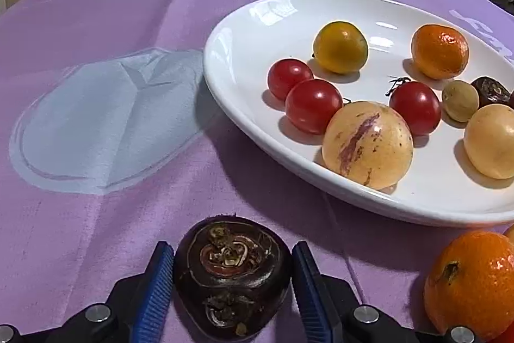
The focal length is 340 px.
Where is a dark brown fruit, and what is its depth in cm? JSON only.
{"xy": [233, 267], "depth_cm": 11.2}
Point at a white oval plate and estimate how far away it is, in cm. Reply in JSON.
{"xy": [441, 188], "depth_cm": 15.5}
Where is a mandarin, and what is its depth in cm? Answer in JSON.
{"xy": [438, 48], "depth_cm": 20.2}
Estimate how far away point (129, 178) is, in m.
0.179
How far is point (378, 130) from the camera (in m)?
0.133
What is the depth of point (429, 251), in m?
0.137
